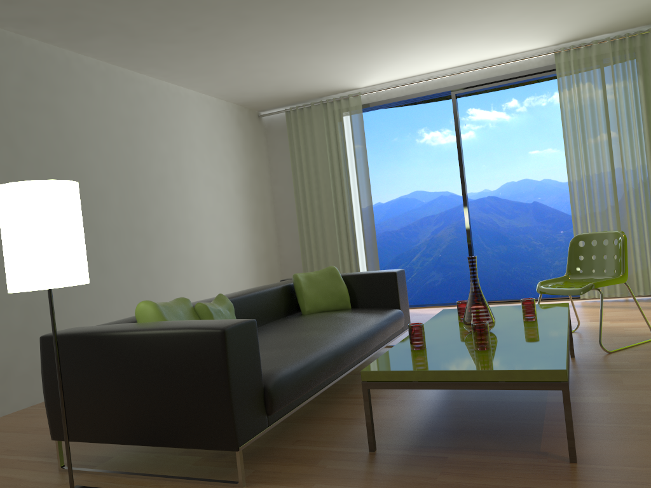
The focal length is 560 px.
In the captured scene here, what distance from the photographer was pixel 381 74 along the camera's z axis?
20.0 feet

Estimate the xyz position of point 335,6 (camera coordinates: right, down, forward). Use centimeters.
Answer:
(7, -177, 420)

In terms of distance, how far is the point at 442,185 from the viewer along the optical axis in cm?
1244

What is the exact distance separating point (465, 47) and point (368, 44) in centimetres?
107

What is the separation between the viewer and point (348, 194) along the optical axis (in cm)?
677

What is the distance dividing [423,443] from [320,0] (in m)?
3.12

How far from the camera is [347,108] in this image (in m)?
6.72

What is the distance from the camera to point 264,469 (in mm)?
2329

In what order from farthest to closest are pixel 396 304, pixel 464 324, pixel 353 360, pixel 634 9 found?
1. pixel 634 9
2. pixel 396 304
3. pixel 353 360
4. pixel 464 324

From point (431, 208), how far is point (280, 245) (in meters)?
6.02

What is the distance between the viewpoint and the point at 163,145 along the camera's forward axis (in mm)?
5415

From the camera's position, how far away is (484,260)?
12.3 m

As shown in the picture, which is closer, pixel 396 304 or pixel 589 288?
pixel 589 288

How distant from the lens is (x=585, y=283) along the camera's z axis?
13.2 ft

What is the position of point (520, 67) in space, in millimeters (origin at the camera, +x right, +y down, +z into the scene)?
(2084, -1894, 6031)

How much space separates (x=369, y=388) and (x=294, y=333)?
110 centimetres

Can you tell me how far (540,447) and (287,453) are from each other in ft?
3.47

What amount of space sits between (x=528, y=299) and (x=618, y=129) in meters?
3.28

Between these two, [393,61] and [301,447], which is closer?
[301,447]

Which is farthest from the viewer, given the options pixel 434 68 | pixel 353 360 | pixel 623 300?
pixel 434 68

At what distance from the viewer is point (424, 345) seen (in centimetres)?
269

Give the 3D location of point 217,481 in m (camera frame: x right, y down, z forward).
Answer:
(-0.42, 0.94, 2.22)

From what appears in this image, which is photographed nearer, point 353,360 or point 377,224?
point 353,360
